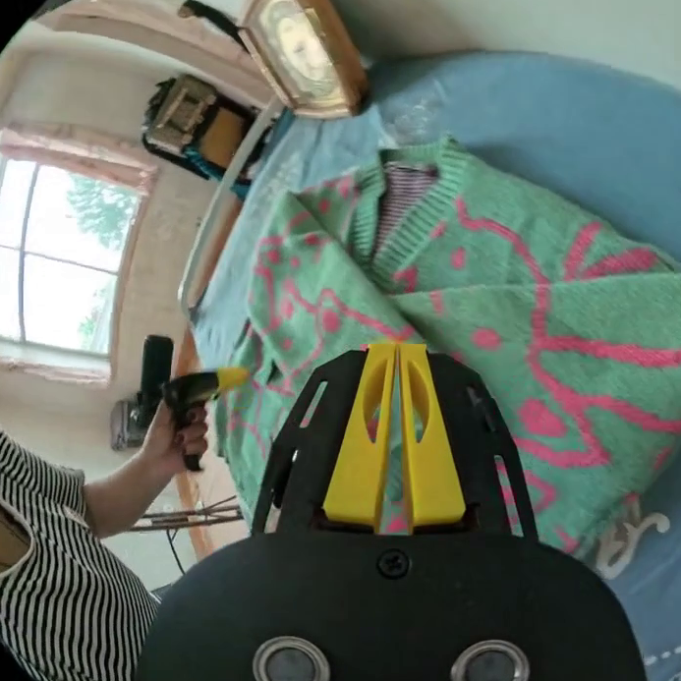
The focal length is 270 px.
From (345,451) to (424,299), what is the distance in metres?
0.193

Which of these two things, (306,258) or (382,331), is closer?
(382,331)

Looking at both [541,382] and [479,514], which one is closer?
[479,514]

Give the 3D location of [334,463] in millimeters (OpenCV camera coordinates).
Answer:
(-2, 33, 70)

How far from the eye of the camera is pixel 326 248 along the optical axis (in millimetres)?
351

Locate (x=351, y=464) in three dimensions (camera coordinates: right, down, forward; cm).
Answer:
(0.2, 3.3, 6.9)

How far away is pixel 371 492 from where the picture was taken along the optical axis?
0.062 m

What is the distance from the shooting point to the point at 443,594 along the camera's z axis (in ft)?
0.114

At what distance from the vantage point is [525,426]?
16.6cm

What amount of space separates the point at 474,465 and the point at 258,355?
0.489m

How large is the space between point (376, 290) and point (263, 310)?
0.230m

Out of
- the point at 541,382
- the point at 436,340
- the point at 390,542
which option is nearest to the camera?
the point at 390,542

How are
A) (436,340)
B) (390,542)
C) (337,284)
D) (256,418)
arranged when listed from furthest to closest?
(256,418) → (337,284) → (436,340) → (390,542)

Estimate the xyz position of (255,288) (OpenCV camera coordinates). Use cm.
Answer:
(-14.0, -8.5, 44.4)

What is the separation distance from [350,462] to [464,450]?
0.105ft

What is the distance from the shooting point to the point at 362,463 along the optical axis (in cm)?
6.9

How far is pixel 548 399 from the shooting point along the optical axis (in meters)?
0.157

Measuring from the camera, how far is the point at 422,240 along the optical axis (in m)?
0.264

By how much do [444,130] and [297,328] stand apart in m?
0.336

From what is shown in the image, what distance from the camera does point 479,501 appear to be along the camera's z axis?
5.5 cm

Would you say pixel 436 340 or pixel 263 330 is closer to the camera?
pixel 436 340

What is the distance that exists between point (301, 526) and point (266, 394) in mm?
452

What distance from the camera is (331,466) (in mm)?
70
